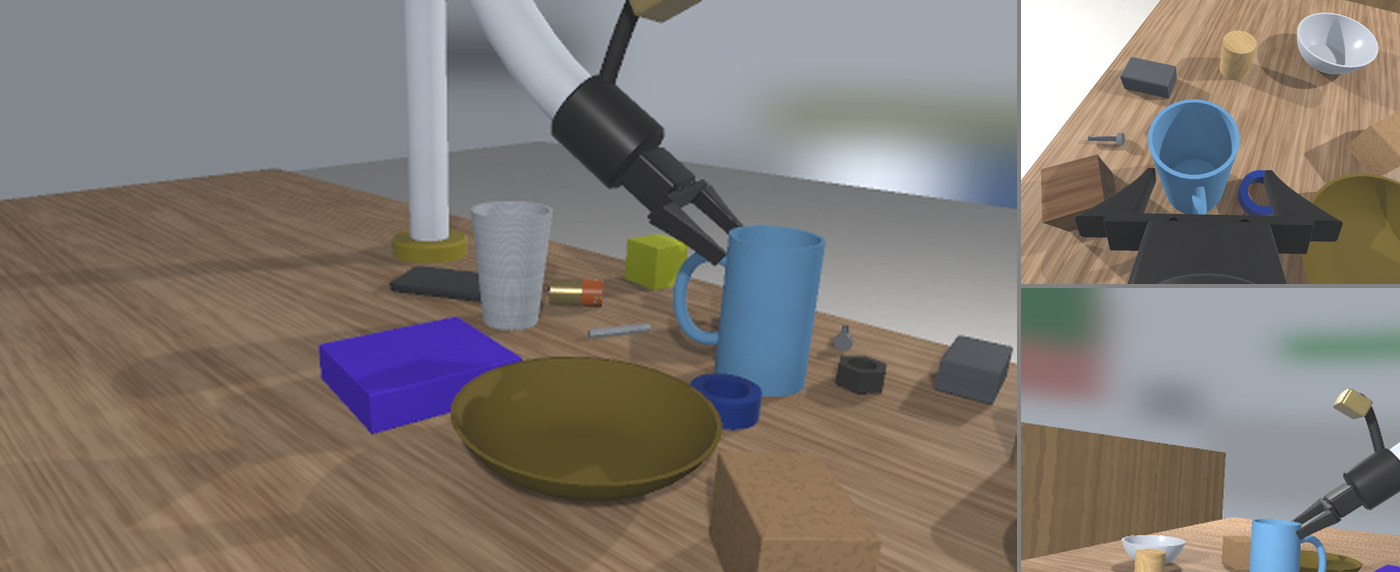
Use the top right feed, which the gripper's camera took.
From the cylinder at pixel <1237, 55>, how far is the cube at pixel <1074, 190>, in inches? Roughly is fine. ~9 inches
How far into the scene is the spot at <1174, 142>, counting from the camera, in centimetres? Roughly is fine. ~23 centimetres
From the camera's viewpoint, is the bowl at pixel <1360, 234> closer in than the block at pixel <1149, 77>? yes
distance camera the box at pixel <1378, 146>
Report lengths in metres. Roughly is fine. ~0.27 metres
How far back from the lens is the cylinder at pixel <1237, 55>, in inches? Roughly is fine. ~12 inches
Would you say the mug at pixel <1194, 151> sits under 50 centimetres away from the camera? yes
